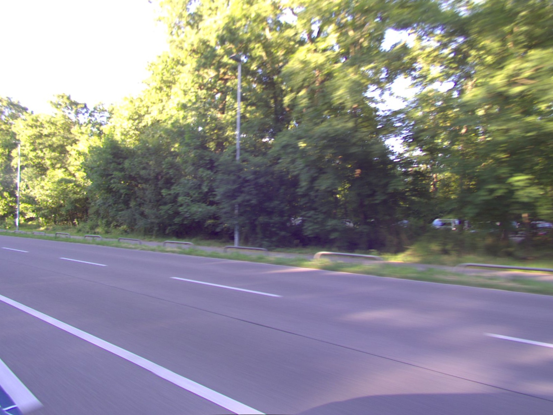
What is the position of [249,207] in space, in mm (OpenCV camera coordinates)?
(-1174, -7, 14524)

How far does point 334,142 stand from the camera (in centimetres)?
1125

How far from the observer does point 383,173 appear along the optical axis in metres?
12.3

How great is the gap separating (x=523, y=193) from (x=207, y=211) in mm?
12419

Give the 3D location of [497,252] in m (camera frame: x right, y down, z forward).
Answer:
(7.42, 1.47, 12.12)

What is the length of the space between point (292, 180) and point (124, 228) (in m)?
15.2

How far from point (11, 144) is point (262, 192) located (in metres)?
40.5

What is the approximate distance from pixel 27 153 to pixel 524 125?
1722 inches

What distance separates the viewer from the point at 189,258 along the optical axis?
1155cm

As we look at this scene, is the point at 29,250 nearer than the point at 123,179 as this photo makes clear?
Yes

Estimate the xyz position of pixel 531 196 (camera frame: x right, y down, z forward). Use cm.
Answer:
(749, -32, 1066)

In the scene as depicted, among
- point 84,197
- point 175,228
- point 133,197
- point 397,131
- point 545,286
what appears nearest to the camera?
point 545,286

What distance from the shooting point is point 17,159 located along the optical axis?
38.3 m

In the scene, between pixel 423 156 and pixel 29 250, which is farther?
pixel 29 250

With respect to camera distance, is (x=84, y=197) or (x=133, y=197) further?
(x=84, y=197)

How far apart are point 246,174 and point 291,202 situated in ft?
9.72

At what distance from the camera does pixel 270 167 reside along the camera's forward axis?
1601 centimetres

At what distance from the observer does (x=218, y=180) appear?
17651 mm

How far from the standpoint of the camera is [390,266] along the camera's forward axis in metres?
10.5

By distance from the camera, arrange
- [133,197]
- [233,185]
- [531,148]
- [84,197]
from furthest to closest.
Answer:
[84,197] > [133,197] > [233,185] > [531,148]

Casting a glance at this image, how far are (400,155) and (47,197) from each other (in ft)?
103

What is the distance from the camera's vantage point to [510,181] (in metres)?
10.1

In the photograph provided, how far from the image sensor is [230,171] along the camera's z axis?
48.9 feet
